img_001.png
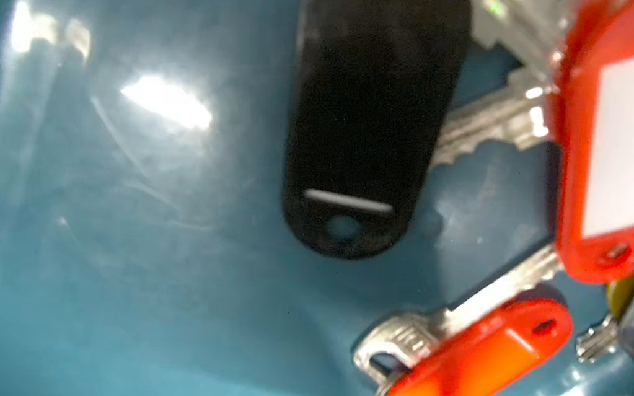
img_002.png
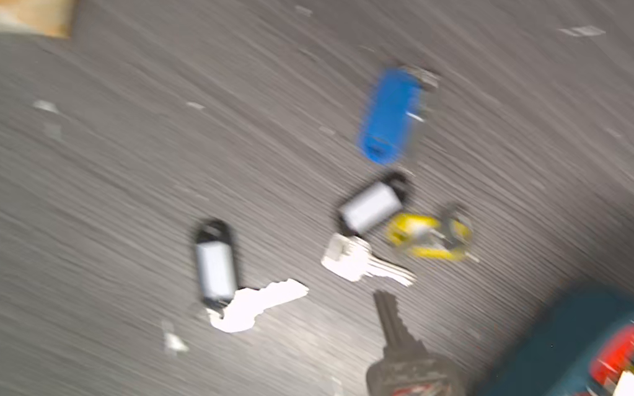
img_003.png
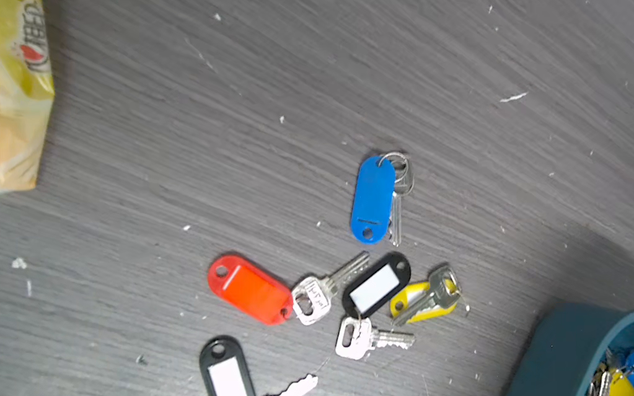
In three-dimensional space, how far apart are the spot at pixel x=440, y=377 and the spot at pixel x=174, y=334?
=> approx. 16.7 centimeters
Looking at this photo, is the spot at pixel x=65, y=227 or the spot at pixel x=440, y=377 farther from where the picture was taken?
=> the spot at pixel x=440, y=377
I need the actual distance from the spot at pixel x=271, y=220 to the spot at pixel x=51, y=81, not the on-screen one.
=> approx. 11.2 centimeters
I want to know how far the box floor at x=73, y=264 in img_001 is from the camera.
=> approx. 7.9 centimeters
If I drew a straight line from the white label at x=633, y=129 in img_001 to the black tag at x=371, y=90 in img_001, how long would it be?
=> approx. 3.9 centimeters
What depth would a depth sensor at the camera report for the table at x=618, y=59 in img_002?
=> approx. 22.7 centimeters
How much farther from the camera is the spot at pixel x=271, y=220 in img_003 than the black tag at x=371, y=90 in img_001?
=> 18.0 centimeters
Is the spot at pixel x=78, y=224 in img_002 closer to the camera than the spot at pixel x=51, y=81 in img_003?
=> no
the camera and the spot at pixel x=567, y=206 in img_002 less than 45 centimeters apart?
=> yes
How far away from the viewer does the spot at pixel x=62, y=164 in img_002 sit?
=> approx. 24.0 centimeters
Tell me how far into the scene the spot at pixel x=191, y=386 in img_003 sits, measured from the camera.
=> approx. 23.0 centimeters
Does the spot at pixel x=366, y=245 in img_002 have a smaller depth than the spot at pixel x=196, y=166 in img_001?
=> no
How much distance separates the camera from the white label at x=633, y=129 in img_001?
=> approx. 5.6 centimeters
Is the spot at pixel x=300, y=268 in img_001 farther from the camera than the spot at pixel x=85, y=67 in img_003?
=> no
